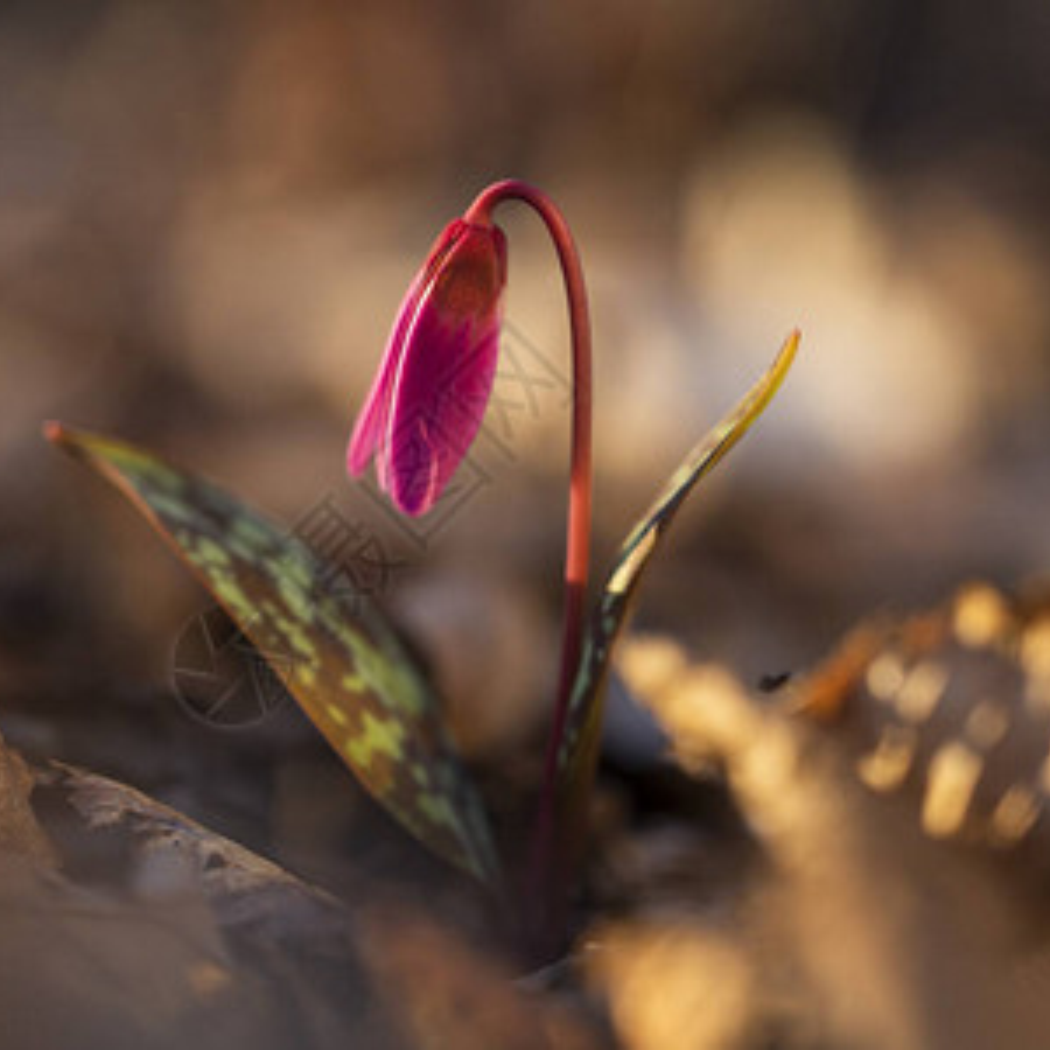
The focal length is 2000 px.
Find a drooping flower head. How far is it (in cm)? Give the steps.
Pixel: (435, 369)
Edges: (397, 505), (481, 225)
Span in the image = √((481 − 397)² + (505 − 225)²) = 292 px
True span ≈ 3.3 cm
Depth = focal length × true span / span in the image = 2000 × 3.3 / 292 = 22.6 cm
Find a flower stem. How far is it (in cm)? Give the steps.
Pixel: (579, 572)
Edges: (551, 950), (558, 208)
Span in the image = √((558 − 551)² + (950 − 208)²) = 742 px
True span ≈ 8.8 cm
Depth = focal length × true span / span in the image = 2000 × 8.8 / 742 = 23.7 cm
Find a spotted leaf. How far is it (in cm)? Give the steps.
Pixel: (313, 649)
Edges: (54, 425), (495, 880)
Span in the image = √((495 − 54)² + (880 − 425)²) = 634 px
True span ≈ 7.7 cm
Depth = focal length × true span / span in the image = 2000 × 7.7 / 634 = 24.3 cm
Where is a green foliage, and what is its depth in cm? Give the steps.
Pixel: (635, 568)
Edges: (565, 806), (792, 334)
Span in the image = √((792 − 565)² + (806 − 334)²) = 524 px
True span ≈ 6.0 cm
Depth = focal length × true span / span in the image = 2000 × 6.0 / 524 = 22.9 cm
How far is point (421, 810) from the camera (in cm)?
24.1
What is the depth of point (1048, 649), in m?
0.217
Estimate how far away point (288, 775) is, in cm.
26.3
